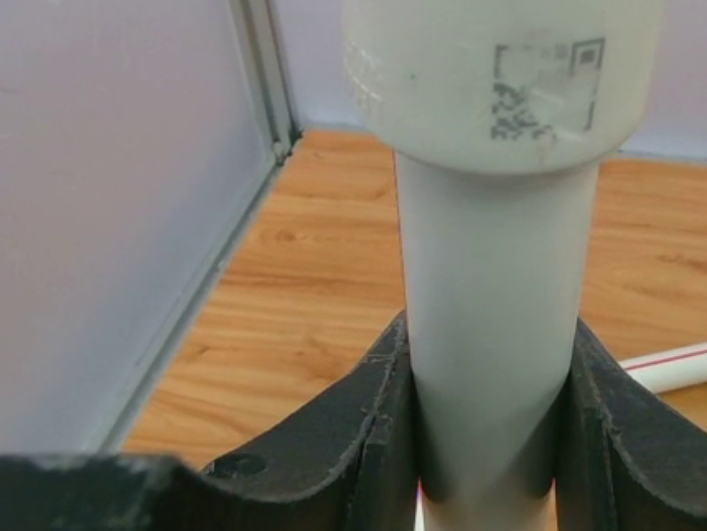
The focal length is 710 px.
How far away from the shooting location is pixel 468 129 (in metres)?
0.07

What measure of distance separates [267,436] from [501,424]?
0.113 feet

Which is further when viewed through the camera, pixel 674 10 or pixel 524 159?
pixel 674 10

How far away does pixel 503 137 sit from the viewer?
6.7cm

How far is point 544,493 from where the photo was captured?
0.12m

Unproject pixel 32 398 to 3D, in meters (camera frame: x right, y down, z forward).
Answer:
(-0.189, 0.079, 0.477)

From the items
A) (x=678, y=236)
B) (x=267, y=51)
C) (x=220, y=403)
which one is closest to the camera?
(x=220, y=403)

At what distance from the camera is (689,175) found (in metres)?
0.59

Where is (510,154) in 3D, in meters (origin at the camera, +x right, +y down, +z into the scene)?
(0.015, -0.011, 0.068)

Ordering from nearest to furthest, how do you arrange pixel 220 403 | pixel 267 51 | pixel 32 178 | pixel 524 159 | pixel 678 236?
pixel 524 159 → pixel 32 178 → pixel 220 403 → pixel 678 236 → pixel 267 51

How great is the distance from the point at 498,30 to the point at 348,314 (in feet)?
1.54

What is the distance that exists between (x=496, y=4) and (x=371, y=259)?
0.51 meters

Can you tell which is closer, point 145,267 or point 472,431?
point 472,431

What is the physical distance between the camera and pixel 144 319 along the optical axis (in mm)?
570

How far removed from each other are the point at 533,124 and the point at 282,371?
0.45m

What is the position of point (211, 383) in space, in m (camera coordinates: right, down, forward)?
(-0.090, 0.077, 0.499)

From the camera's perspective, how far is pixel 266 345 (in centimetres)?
51.6

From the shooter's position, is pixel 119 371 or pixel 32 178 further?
pixel 119 371

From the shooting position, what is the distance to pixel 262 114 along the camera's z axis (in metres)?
0.71

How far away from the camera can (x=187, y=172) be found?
0.60m

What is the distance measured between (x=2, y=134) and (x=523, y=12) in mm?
427

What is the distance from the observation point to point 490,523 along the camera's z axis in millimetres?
122

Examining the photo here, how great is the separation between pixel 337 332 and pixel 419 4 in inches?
18.07
